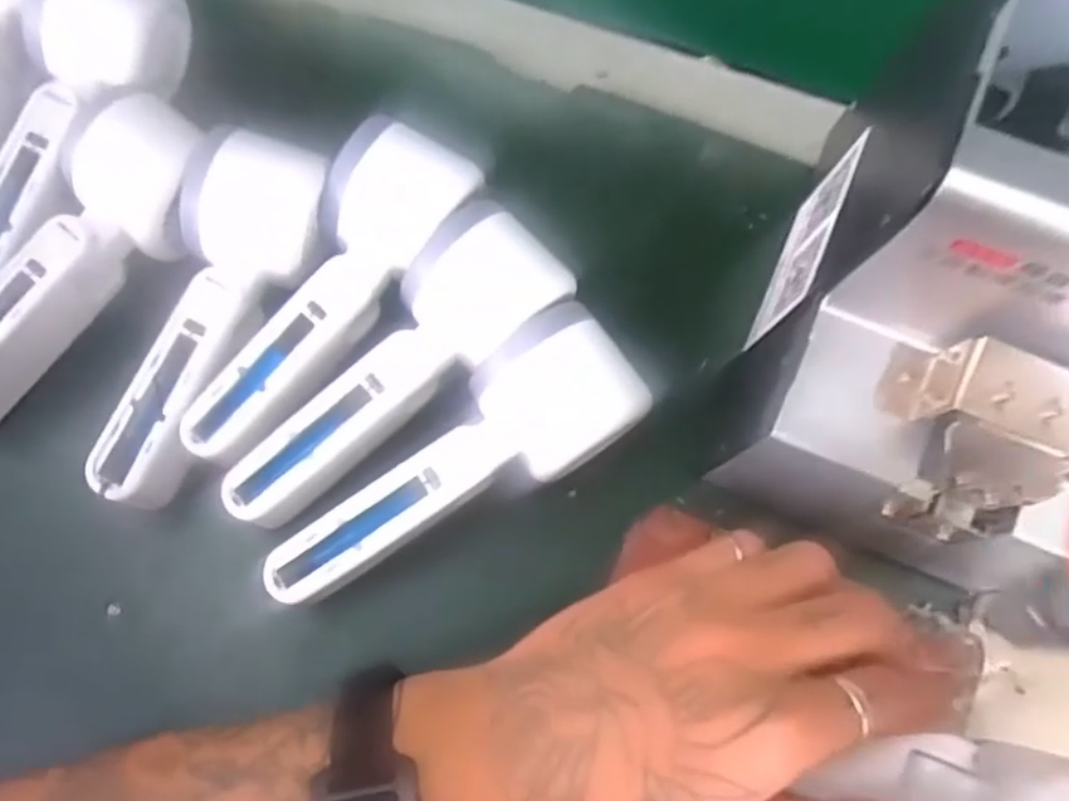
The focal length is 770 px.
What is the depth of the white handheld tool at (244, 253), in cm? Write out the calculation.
Edges: (276, 140), (149, 509)
Physical span parallel to the image plane ≈ 16.3 cm
Apparent span = sqrt((276 - 149)^2 + (509 - 140)^2) = 390 px
Distance = focal length * physical span / apparent span = 770 * 16.3 / 390 = 32.2 cm
